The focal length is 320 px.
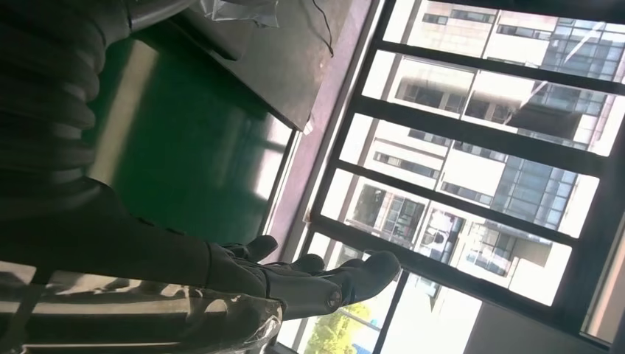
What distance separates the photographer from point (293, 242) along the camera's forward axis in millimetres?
1893

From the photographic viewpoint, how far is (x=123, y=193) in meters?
0.386

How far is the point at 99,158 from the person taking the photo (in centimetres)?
34.6
